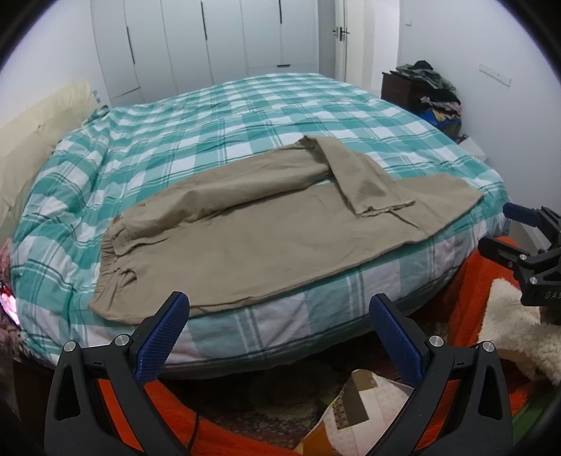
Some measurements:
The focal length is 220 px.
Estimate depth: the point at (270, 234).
I'd say 37.7 centimetres.
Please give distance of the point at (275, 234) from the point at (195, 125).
The distance is about 73.3 centimetres.
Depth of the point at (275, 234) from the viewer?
The depth is 37.3 centimetres.
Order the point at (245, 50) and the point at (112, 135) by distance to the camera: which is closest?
I'd say the point at (112, 135).
